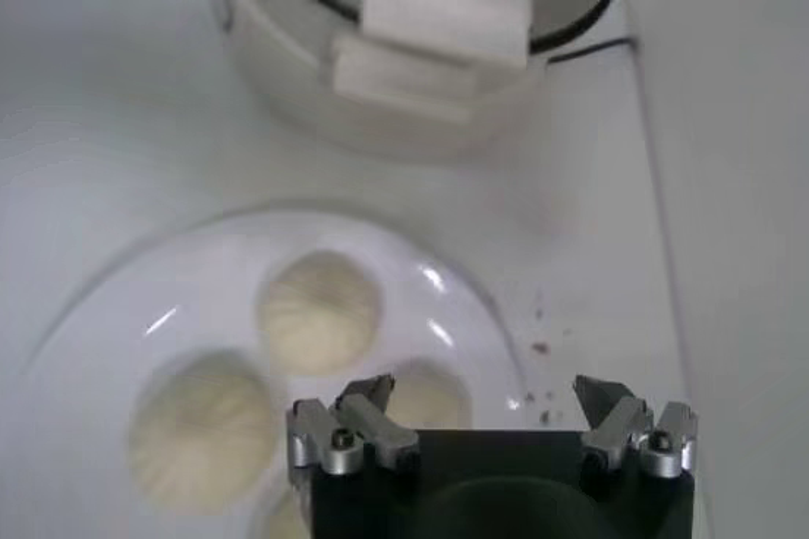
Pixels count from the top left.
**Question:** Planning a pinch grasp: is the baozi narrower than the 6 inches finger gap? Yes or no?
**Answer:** yes

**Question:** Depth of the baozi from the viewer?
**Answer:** around 12.0 inches

